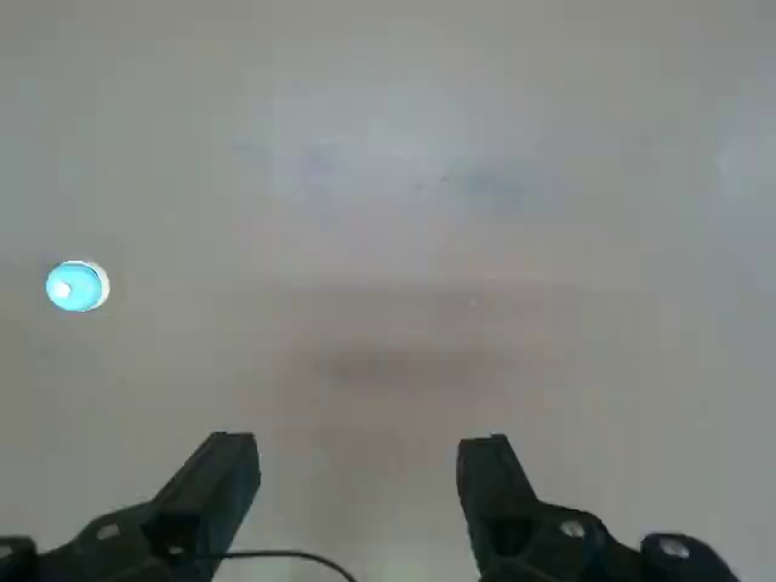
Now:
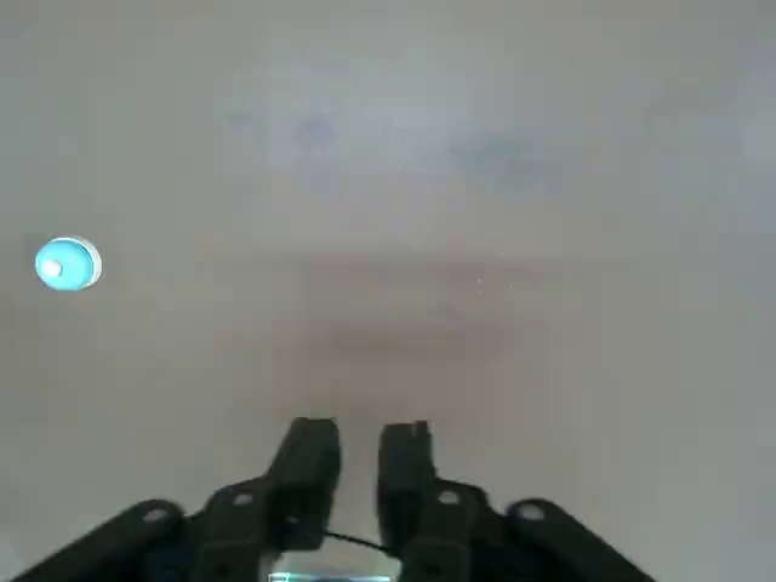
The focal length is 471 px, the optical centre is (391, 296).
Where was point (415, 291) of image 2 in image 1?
[414, 314]
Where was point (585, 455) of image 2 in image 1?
[583, 479]
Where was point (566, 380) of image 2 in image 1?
[563, 402]
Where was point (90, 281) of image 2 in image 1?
[97, 303]
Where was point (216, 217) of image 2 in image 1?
[222, 242]
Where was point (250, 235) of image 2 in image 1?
[254, 259]
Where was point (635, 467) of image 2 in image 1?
[634, 491]
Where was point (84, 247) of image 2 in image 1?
[94, 271]
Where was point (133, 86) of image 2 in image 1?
[147, 117]
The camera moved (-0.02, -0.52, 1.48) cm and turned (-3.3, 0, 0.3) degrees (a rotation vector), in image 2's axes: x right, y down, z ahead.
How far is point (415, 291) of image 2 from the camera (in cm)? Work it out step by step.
Match in image 1: (414, 314)
Lens distortion: small
Without the rotation = (414, 314) rotated by (3.3, 0, -0.3) degrees = (414, 287)
Shift in y = 287 - 291 = -4 px, too small to triangulate
Estimated depth ≈ 57.6 cm
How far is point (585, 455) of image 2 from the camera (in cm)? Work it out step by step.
Match in image 1: (583, 479)
Lens distortion: small
Without the rotation = (583, 479) rotated by (3.3, 0, -0.3) degrees = (580, 447)
Shift in y = 447 - 455 = -8 px, too small to triangulate
Estimated depth ≈ 64.1 cm
